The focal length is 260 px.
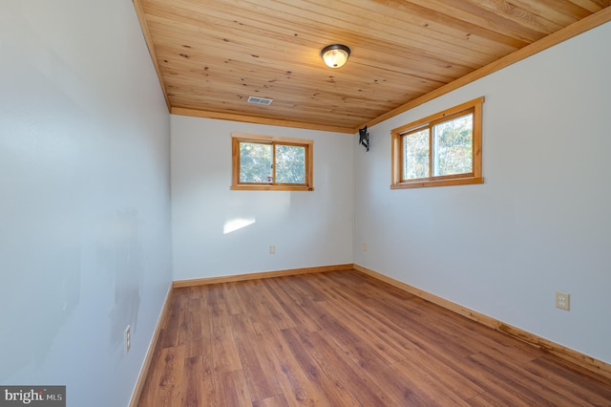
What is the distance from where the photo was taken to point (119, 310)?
1207mm

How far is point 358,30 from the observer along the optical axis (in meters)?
1.85

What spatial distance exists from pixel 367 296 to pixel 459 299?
943 mm

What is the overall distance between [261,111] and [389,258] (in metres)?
2.64

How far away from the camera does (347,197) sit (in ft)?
14.1

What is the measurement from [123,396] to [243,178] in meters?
2.81

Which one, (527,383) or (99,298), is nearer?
(99,298)

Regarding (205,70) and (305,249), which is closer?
(205,70)

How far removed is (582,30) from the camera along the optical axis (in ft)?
5.78

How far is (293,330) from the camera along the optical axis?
225 cm

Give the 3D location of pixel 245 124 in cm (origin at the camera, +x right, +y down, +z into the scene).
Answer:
(-85, -112, 368)

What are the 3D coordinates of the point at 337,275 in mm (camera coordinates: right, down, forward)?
(483, 1089, 3916)

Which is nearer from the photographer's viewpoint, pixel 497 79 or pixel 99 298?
pixel 99 298

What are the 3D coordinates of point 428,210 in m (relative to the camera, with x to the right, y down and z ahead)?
(1.40, 0.08, 2.95)

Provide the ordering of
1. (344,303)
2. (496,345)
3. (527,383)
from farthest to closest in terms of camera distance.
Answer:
(344,303), (496,345), (527,383)

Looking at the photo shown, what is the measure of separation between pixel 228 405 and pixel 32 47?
1.70 metres

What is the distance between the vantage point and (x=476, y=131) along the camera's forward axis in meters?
2.42

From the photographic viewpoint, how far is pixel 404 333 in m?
2.18

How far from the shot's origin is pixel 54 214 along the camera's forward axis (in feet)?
2.29

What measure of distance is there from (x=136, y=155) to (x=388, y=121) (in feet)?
10.1

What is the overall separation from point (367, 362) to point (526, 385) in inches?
36.9

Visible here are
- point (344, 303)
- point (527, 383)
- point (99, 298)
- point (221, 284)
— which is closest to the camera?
point (99, 298)

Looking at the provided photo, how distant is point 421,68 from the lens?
7.85ft
